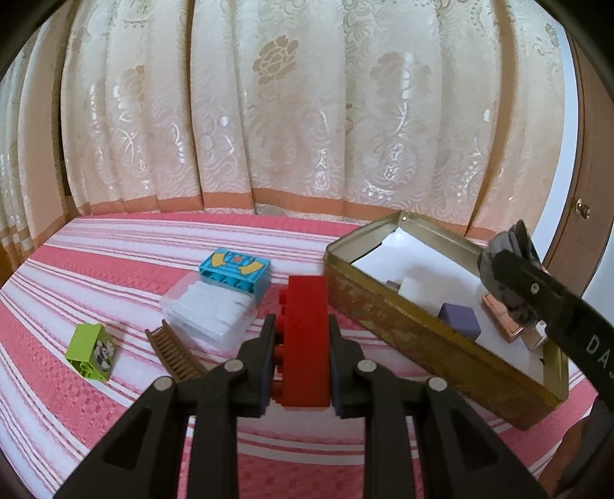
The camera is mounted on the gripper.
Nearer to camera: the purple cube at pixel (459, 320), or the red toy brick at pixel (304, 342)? It looks like the red toy brick is nearer.
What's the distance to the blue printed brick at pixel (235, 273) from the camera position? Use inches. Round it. I'd say 8 in.
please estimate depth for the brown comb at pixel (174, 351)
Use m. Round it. The camera is 0.15 m from the brown comb at pixel (174, 351).
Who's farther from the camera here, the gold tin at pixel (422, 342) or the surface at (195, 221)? Farther: the surface at (195, 221)
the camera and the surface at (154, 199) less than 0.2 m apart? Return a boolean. false
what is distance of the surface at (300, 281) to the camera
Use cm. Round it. Roughly 11 cm from the viewpoint.
